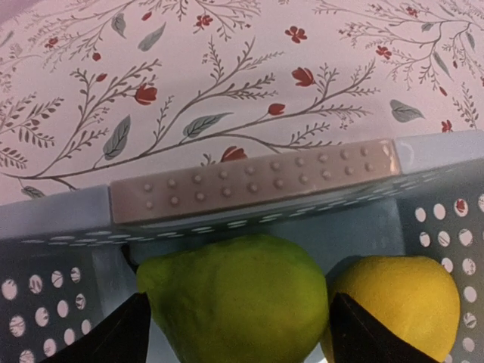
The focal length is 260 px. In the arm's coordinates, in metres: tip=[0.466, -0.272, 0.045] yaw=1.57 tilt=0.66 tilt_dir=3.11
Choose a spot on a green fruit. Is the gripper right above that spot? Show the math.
Green fruit: pixel (244, 299)
Where the gripper would land: (240, 308)
Error right in the image ≈ 0.001 m
Error up in the image ≈ 0.010 m
Image right, in the arm's axes = (cos(yaw), sin(yaw)) = (cos(1.57), sin(1.57)) = (0.001, 1.000)
Image up, in the arm's axes = (-sin(yaw), cos(yaw)) = (-1.000, 0.001)
Move = error right * image right + error up * image up = 0.001 * (0.001, 1.000) + 0.010 * (-1.000, 0.001) = (-0.010, 0.001) m
Target = tip + move = (0.466, -0.272) + (-0.010, 0.001) = (0.456, -0.271) m
Distance to move = sqrt((-0.010)^2 + 0.001^2) = 0.010 m
Lined up (within 0.02 m)? 0.010 < 0.02, so yes
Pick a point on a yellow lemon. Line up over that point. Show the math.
Yellow lemon: pixel (409, 293)
Where the gripper would land: (240, 308)
Error right in the image ≈ 0.068 m
Error up in the image ≈ 0.003 m
Image right, in the arm's axes = (cos(yaw), sin(yaw)) = (cos(1.57), sin(1.57)) = (0.001, 1.000)
Image up, in the arm's axes = (-sin(yaw), cos(yaw)) = (-1.000, 0.001)
Move = error right * image right + error up * image up = 0.068 * (0.001, 1.000) + 0.003 * (-1.000, 0.001) = (-0.003, 0.068) m
Target = tip + move = (0.466, -0.272) + (-0.003, 0.068) = (0.463, -0.204) m
Distance to move = sqrt((-0.003)^2 + 0.068^2) = 0.068 m
Lined up before the move (within 0.02 m)? 0.068 >= 0.02, so no
